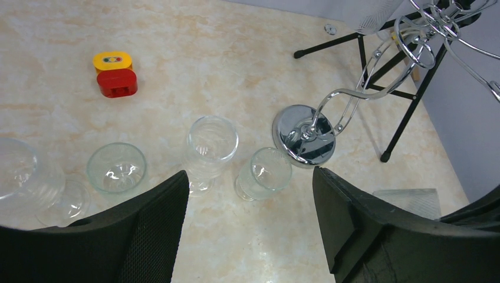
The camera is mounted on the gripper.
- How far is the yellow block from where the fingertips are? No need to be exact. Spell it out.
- forty-three centimetres
